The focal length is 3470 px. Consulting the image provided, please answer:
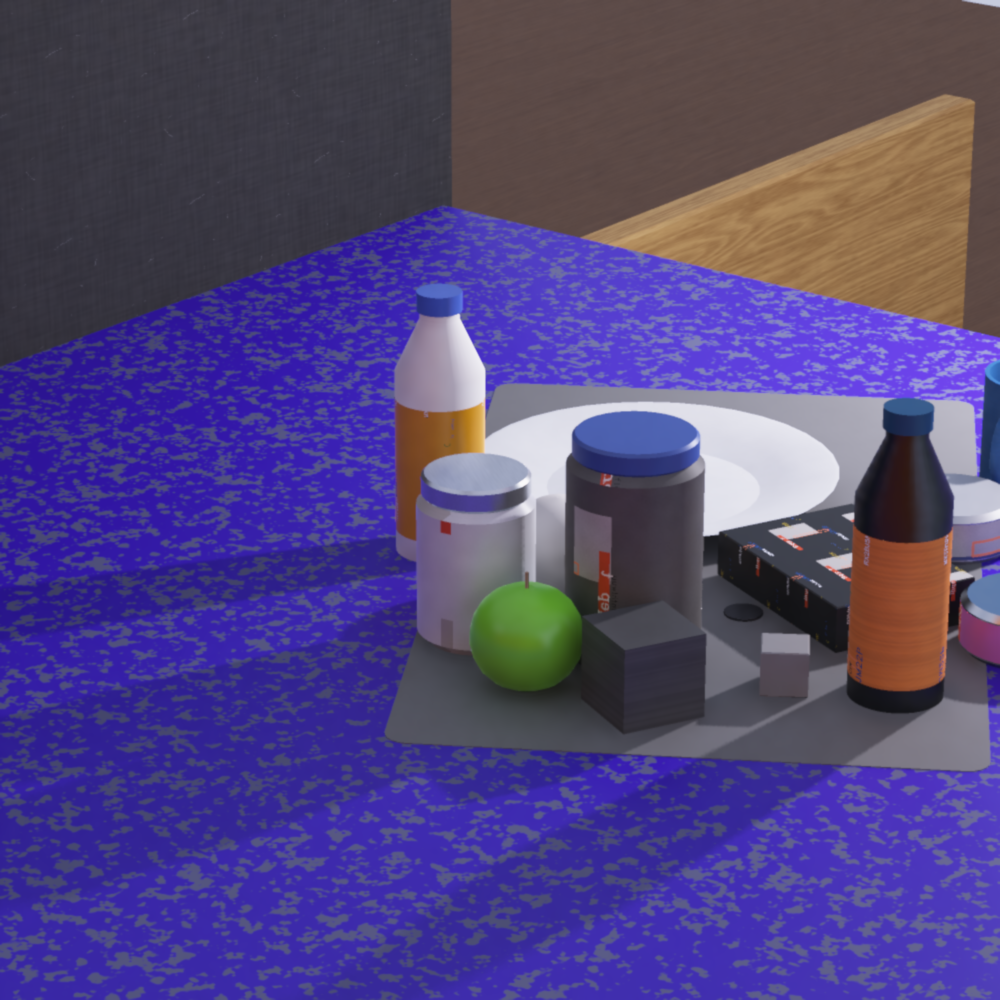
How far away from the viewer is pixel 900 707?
2.08 m

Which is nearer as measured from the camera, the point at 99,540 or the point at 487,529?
the point at 487,529

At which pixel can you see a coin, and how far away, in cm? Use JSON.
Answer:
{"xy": [743, 612], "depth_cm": 221.9}

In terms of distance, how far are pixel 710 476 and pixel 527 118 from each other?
410.7 cm

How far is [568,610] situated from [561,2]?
210.08 inches

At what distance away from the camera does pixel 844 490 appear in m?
2.42

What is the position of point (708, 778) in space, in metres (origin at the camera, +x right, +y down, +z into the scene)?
(0.121, 0.161, 2.006)

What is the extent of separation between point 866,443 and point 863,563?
0.45 m

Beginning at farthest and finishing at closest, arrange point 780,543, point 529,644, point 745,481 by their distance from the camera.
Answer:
point 745,481 > point 780,543 > point 529,644

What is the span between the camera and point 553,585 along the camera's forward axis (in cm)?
222.0

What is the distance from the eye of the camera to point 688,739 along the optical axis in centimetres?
205.2

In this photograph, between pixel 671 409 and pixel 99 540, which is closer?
pixel 99 540

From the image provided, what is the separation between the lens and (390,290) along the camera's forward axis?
9.272 ft

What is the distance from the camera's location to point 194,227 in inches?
109.94

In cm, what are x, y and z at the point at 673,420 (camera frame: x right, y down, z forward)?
(10.6, -4.9, 212.8)

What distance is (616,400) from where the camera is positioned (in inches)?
101.82

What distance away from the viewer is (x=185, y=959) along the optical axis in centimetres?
181.0

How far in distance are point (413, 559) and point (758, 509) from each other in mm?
245
